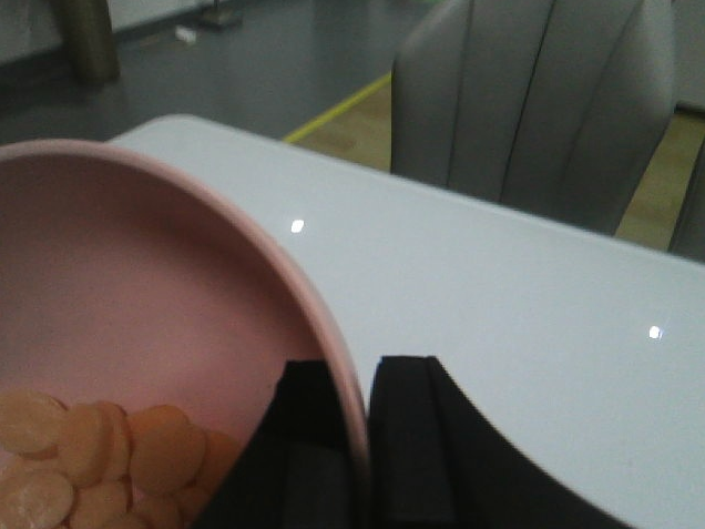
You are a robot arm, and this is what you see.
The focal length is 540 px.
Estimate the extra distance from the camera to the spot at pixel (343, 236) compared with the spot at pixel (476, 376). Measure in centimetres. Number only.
14.7
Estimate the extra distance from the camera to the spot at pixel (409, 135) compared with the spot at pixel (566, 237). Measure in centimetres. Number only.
47.3
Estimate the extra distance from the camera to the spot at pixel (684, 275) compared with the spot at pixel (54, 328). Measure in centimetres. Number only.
37.5
